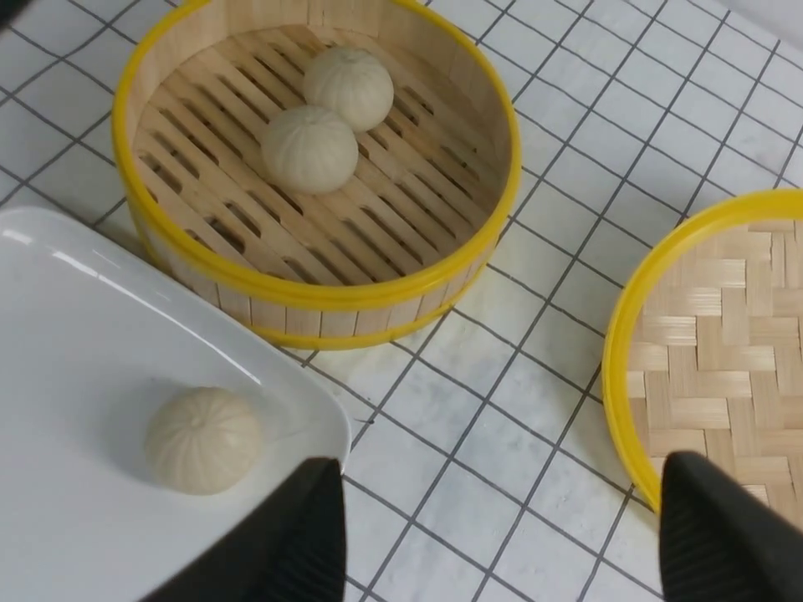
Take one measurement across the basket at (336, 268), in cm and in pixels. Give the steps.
Real size: about 20.8 cm
Edges: (120, 174), (519, 174)
Apparent size = 519 - 120 = 399 px
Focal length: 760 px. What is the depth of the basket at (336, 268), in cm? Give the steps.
Distance = focal length * real size / apparent size = 760 * 20.8 / 399 = 39.6 cm
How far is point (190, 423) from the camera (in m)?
0.352
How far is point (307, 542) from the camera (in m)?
0.096
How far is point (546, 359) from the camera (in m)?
0.451
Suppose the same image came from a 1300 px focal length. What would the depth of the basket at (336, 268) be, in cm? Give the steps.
Distance = focal length * real size / apparent size = 1300 * 20.8 / 399 = 67.8 cm
